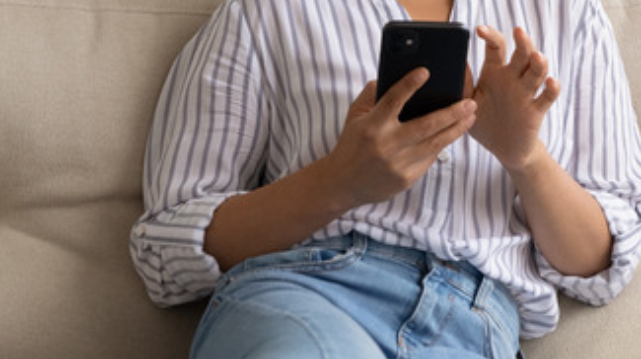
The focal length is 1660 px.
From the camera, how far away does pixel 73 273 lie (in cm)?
162

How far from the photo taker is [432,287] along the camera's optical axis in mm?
1502

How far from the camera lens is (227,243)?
5.02 feet

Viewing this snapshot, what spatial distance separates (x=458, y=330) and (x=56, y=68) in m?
0.48

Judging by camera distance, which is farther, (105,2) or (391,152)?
(105,2)

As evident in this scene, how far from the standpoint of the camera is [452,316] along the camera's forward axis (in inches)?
58.9

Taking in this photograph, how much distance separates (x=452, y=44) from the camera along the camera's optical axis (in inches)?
55.4

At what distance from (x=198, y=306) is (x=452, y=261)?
0.26 m

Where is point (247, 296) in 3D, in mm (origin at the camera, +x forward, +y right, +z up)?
(1472, -65, -104)

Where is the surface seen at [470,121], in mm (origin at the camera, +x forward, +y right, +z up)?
(1441, 131, 51)

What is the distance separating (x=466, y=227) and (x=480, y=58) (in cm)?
18

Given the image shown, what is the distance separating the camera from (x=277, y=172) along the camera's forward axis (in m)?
1.62

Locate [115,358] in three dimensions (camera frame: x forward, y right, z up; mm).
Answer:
(1595, -196, -171)

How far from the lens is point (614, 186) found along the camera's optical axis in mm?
1601

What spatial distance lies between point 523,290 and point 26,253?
0.48 meters

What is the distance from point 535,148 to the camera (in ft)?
4.85

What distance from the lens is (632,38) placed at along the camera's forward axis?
67.1 inches

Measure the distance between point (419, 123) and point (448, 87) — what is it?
40 mm

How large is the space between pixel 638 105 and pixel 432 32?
0.38 metres
